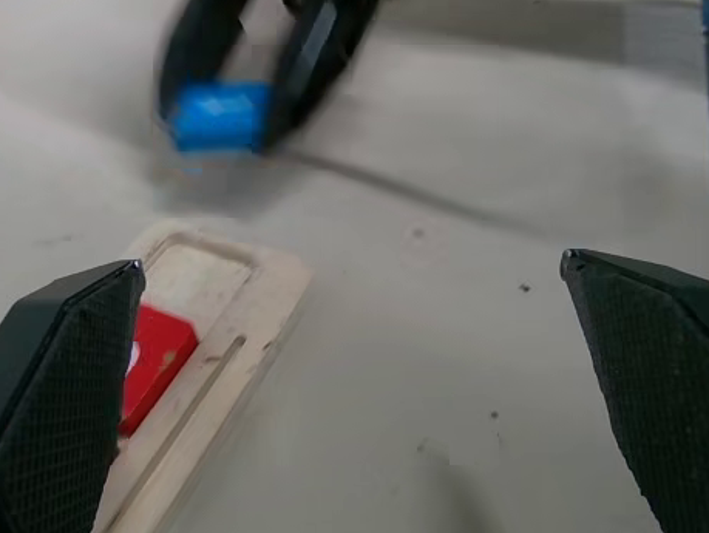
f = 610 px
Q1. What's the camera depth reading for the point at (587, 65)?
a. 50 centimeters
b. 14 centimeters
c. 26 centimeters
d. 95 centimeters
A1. c

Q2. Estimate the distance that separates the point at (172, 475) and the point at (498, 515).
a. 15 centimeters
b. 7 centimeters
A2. b

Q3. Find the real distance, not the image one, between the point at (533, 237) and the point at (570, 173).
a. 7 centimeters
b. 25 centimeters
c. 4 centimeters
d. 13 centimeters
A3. c

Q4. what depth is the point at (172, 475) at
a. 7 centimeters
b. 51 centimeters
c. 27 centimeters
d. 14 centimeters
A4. d

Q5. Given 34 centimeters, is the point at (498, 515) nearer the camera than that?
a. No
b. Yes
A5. b

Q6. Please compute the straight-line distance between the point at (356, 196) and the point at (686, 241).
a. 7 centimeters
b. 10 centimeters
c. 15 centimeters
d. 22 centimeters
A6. b

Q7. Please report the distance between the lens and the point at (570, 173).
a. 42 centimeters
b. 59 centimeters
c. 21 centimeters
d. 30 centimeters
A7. c

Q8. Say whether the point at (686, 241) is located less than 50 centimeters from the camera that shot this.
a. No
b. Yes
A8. b

